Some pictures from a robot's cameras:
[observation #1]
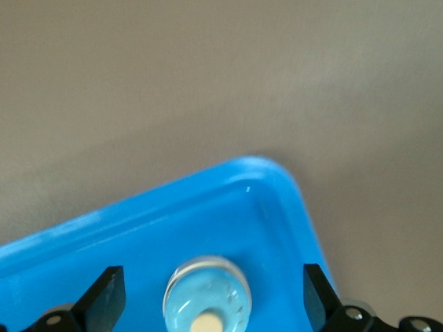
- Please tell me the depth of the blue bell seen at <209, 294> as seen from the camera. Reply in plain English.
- I'd estimate 0.200 meters.
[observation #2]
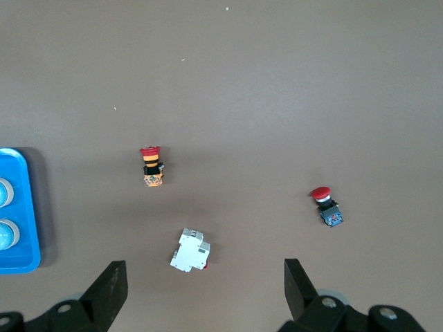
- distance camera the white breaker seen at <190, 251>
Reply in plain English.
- About 0.546 meters.
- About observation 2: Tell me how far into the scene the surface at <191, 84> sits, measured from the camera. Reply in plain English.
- About 0.530 meters.
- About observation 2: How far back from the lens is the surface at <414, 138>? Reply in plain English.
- Maybe 0.546 meters.
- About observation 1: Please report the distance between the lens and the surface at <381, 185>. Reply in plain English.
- It's roughly 0.236 meters from the lens.
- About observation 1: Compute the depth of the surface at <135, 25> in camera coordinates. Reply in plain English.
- Its depth is about 0.225 meters.
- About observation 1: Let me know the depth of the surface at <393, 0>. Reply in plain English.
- The camera is 0.230 meters from the surface at <393, 0>.
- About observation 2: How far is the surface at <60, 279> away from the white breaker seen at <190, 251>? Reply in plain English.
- Roughly 0.312 meters.
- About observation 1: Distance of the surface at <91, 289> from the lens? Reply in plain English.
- Somewhere near 0.127 meters.
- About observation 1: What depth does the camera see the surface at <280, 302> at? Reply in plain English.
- It's 0.235 meters away.
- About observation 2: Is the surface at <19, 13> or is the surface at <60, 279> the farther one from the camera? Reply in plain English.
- The surface at <60, 279>, I'd say.
